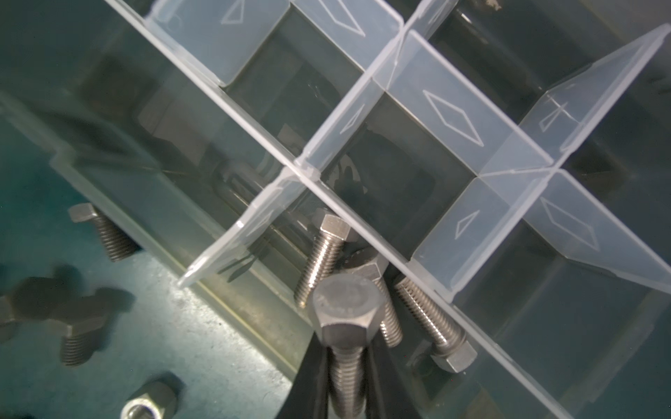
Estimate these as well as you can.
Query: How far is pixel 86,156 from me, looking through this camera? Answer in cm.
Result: 10.6 cm
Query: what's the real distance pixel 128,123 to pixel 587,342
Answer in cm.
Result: 26.8 cm
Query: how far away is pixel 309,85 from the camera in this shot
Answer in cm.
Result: 14.2 cm
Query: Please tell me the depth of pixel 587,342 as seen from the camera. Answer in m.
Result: 0.106 m
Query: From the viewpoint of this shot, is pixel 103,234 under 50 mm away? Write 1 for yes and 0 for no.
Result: 0
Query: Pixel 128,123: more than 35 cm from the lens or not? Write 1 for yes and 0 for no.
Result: 0
